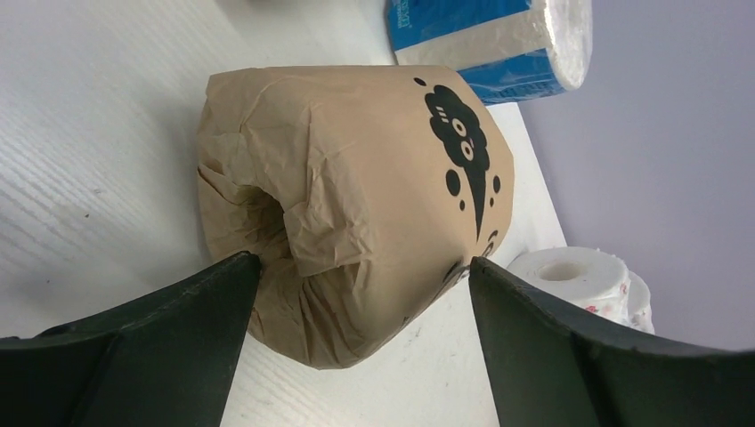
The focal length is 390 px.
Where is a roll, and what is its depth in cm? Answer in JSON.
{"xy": [580, 275], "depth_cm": 35.8}
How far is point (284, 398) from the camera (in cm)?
20.3
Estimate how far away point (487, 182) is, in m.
0.156
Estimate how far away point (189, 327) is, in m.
0.095
